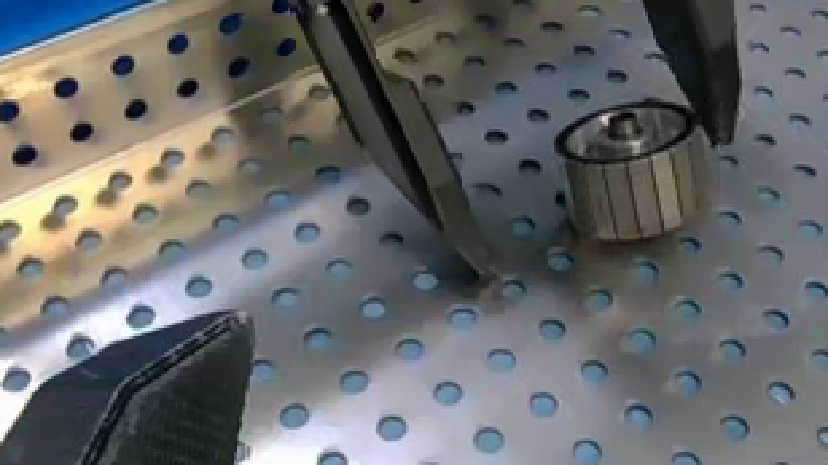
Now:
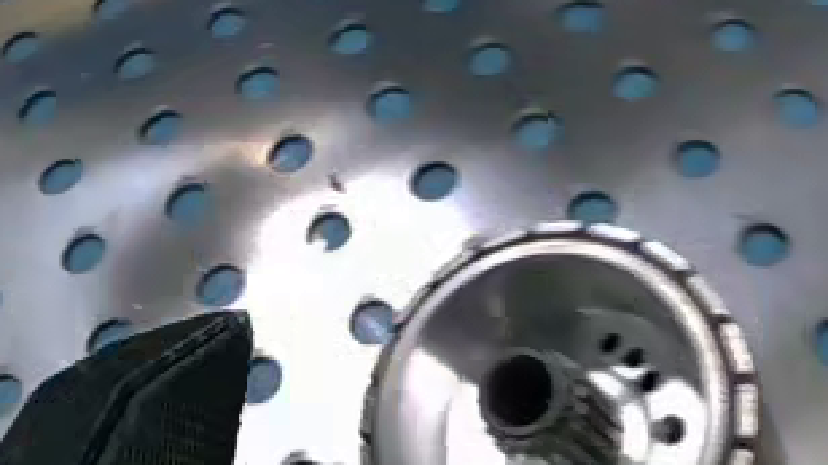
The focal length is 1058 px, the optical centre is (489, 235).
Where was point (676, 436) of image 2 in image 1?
out of view
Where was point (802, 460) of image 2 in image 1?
out of view
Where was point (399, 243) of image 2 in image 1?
out of view
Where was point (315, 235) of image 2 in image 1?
out of view
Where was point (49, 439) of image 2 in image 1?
on the gripper
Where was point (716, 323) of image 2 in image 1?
out of view
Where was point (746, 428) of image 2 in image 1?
out of view
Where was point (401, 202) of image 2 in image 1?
out of view
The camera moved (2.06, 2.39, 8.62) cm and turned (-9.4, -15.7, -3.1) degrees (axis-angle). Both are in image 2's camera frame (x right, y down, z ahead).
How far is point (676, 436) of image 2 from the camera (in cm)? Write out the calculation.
In image 1: out of view, so can't triangulate
Depth: about 9.2 cm
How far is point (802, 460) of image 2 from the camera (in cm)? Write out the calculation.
In image 1: out of view, so can't triangulate
Depth: about 10.6 cm
